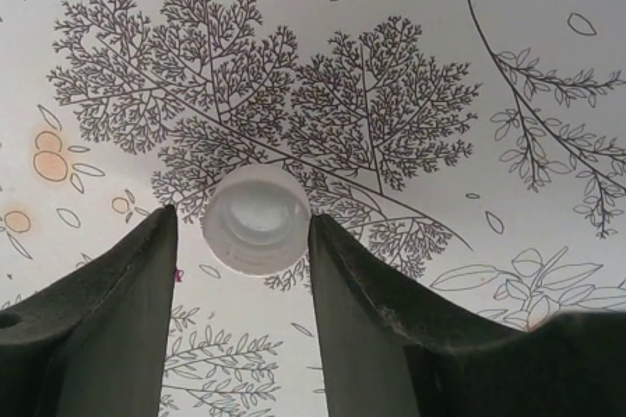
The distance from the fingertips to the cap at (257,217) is 1.0 centimeters.
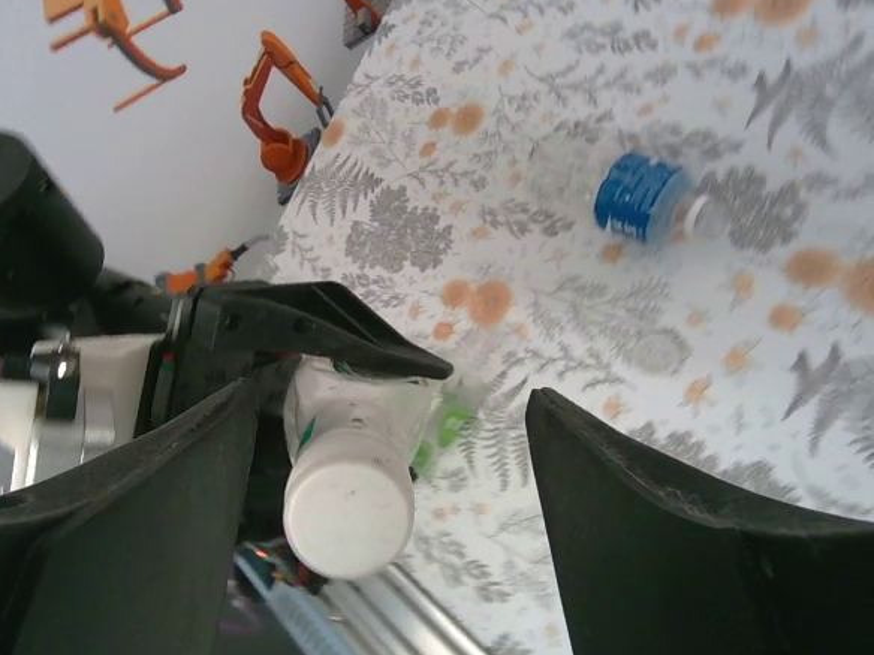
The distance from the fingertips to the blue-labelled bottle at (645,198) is 35.6 centimeters.
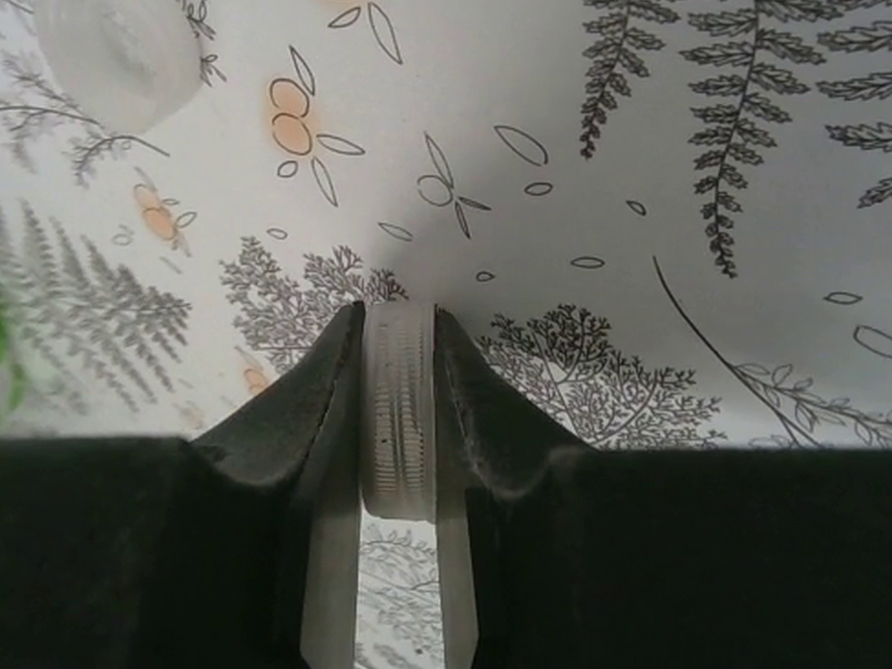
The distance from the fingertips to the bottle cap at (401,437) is 2.8 centimeters.
